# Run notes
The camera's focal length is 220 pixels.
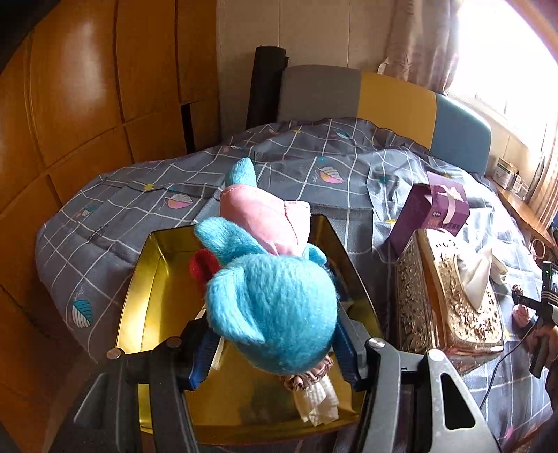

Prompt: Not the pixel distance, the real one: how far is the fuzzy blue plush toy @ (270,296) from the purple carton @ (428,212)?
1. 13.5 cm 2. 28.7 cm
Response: 2

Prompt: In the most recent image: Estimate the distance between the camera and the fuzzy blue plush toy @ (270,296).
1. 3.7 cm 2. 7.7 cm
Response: 2

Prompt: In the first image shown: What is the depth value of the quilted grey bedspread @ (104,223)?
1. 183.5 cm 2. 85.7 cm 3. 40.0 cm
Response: 3

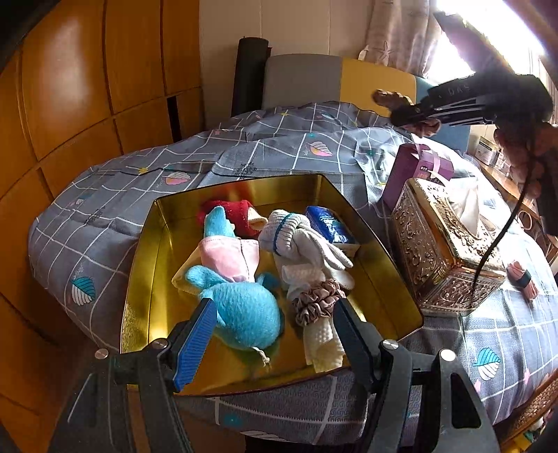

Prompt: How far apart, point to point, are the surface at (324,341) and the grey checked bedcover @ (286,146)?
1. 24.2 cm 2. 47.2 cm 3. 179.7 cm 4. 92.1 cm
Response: 2

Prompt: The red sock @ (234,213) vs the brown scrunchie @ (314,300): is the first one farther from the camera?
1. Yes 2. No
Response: 1

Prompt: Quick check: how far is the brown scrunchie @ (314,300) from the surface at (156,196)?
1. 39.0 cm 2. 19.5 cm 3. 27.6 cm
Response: 1

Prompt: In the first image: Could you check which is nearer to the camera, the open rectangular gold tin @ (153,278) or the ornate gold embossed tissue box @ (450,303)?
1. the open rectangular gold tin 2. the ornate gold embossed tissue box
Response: 2

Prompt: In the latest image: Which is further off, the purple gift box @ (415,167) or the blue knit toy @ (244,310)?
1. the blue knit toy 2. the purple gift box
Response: 2

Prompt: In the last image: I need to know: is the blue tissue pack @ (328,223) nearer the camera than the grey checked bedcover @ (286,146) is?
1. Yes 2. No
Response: 1

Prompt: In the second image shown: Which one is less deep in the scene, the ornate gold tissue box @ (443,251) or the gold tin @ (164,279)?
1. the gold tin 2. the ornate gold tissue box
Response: 2

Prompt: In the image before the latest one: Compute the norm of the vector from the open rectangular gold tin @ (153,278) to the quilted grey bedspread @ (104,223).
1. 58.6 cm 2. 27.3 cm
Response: 2

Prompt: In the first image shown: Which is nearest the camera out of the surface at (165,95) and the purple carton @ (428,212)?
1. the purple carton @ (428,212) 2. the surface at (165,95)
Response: 1

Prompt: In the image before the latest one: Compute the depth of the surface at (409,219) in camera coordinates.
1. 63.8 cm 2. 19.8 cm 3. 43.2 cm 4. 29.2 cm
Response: 4

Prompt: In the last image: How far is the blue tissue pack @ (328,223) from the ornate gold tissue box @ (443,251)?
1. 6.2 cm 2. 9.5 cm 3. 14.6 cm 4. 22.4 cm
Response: 3

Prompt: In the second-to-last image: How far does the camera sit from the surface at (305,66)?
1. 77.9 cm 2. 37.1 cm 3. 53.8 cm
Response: 1

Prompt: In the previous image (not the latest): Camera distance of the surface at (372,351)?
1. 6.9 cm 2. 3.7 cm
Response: 1

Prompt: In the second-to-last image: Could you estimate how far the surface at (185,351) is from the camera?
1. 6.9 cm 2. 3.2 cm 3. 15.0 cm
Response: 1

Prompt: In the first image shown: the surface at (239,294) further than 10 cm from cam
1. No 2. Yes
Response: 1

